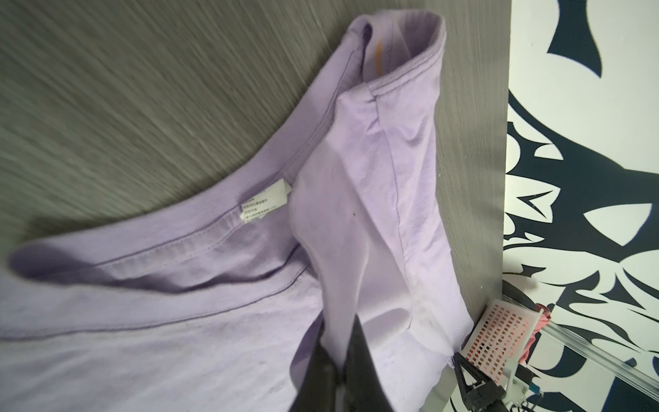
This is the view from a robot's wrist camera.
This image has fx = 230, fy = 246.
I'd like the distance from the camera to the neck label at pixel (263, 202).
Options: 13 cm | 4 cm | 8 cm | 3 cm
13 cm
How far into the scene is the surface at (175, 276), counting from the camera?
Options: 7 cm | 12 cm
12 cm
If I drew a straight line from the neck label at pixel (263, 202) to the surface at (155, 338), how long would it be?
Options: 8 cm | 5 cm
8 cm
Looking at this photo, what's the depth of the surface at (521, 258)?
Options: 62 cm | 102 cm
62 cm
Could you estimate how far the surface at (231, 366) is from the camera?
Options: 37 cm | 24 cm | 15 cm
15 cm
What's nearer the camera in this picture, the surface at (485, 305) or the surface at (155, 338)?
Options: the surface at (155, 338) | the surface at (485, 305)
the surface at (155, 338)
